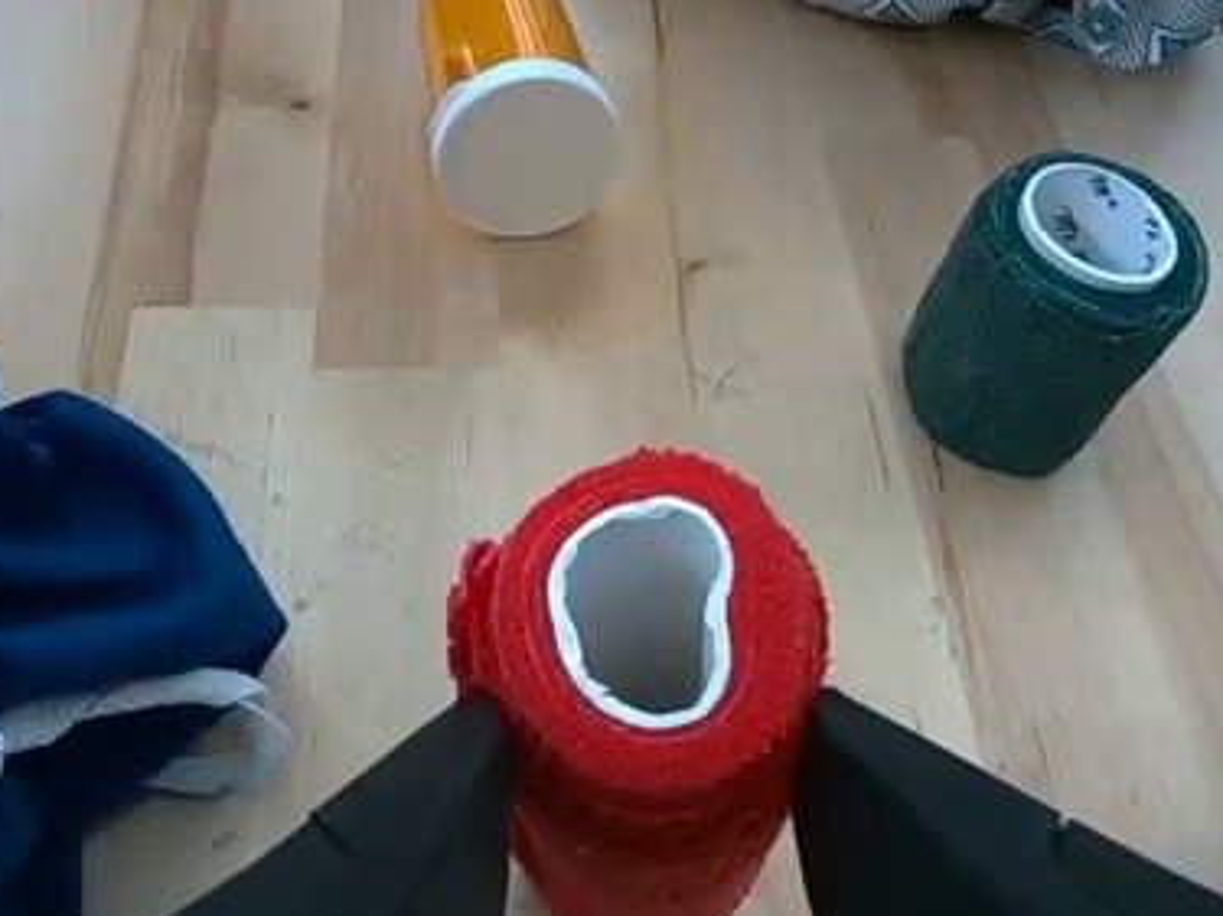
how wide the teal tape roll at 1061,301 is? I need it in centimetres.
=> Roughly 4.5 centimetres.
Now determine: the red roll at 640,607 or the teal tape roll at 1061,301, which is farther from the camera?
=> That would be the teal tape roll.
